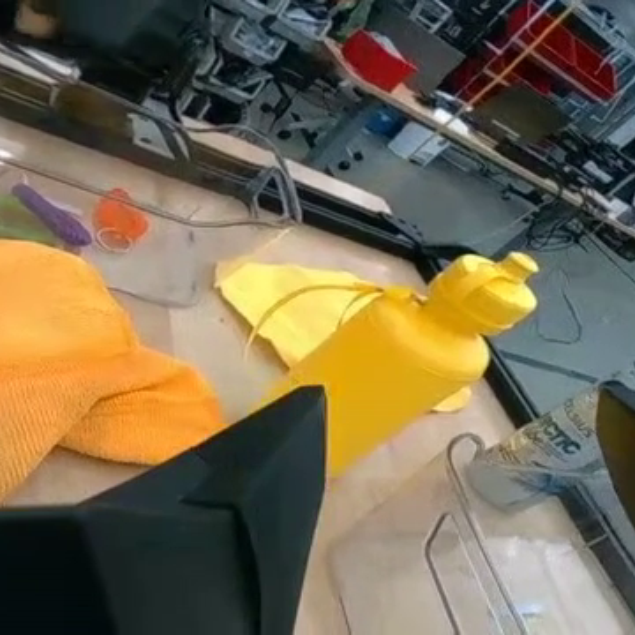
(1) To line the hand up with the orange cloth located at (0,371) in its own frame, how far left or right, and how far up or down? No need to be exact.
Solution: left: 19cm; down: 6cm
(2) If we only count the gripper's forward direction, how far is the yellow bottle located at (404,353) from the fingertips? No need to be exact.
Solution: 19cm
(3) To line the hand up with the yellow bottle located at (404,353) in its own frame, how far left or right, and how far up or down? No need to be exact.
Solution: left: 1cm; down: 7cm
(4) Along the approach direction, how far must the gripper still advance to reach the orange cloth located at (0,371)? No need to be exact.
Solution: 14cm
